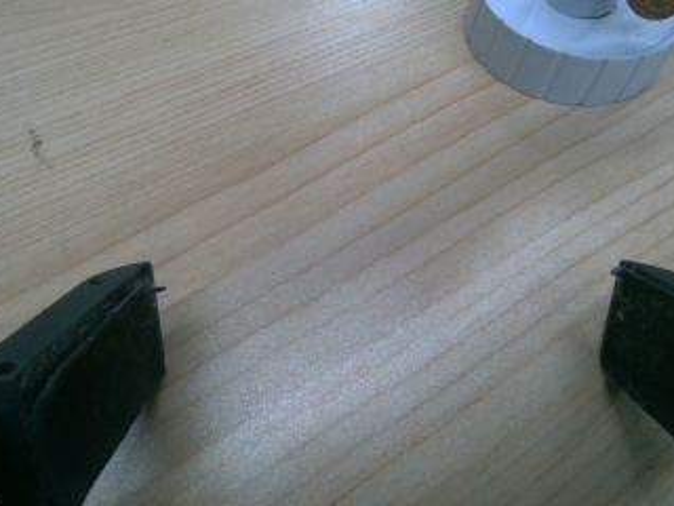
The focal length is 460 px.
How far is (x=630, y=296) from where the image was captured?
0.254 feet

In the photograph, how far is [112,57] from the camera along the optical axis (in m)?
0.136

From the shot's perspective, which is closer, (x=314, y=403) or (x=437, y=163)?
(x=314, y=403)

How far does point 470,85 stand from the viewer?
130 millimetres

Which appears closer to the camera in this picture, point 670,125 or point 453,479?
point 453,479

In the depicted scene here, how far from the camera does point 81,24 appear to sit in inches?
5.62

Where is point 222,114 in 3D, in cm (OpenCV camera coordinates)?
(-3.2, -3.8, 12.5)

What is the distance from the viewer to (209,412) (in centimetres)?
9.0

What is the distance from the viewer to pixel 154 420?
90mm

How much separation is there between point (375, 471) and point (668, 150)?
110mm

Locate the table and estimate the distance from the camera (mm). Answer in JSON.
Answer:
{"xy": [306, 211], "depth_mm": 111}

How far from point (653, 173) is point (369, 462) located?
100 millimetres

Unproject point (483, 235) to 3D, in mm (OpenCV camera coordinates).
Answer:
(34, -4, 108)

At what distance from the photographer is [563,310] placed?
100 mm

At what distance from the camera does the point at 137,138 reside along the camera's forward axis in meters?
0.122

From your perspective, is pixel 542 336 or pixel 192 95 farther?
pixel 192 95

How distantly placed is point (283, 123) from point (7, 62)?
0.289ft

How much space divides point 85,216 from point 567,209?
0.118 meters
